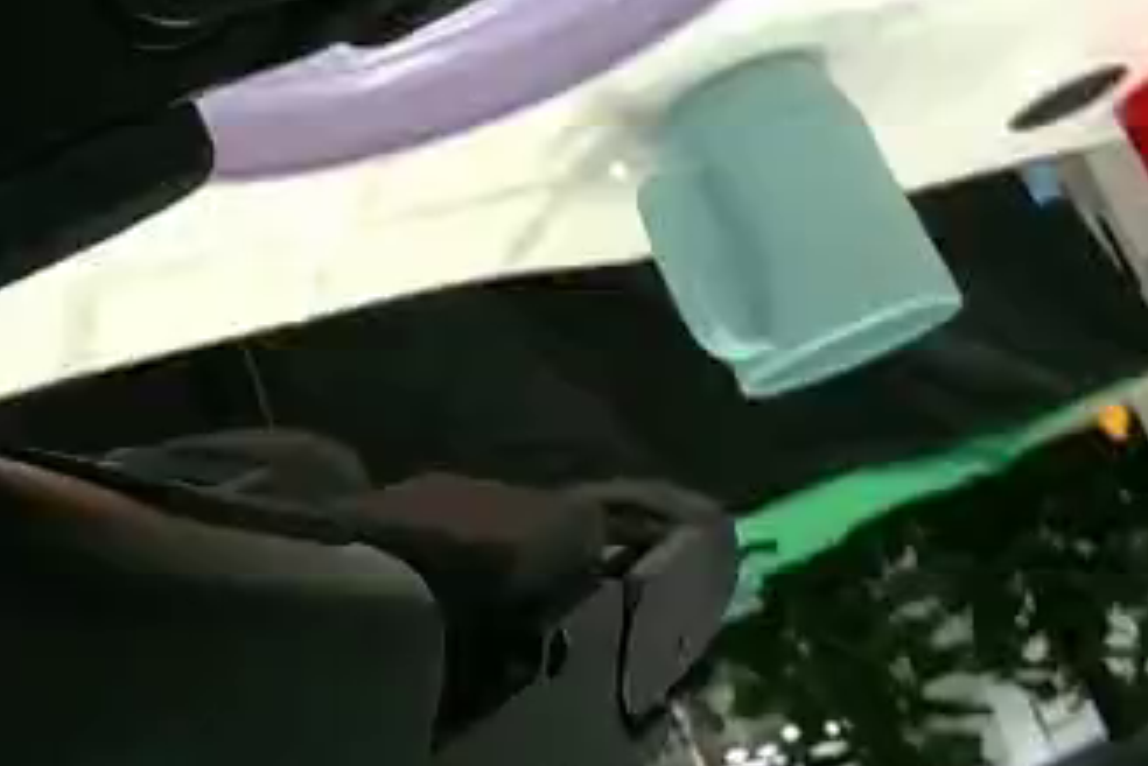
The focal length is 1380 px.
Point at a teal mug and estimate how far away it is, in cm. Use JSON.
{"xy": [799, 264], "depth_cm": 42.6}
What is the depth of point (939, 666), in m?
4.093
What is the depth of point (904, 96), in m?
0.551
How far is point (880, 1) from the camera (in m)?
0.450
